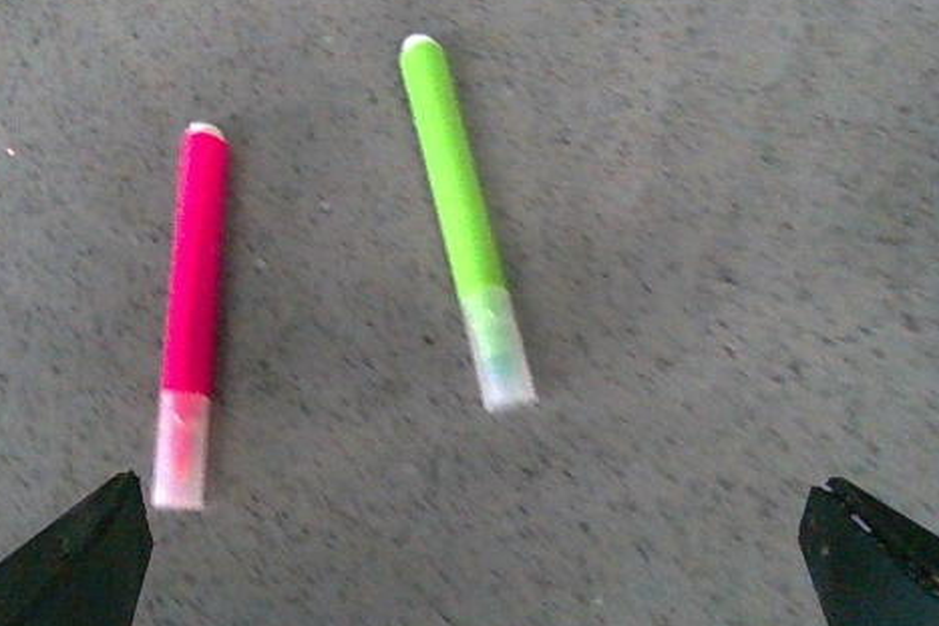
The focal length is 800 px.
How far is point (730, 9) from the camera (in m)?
0.271
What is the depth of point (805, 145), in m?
0.249
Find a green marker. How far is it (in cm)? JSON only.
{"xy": [503, 375], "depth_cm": 23.9}
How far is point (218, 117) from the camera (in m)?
0.301
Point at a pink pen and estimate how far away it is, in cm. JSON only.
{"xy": [204, 149], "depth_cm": 28.1}
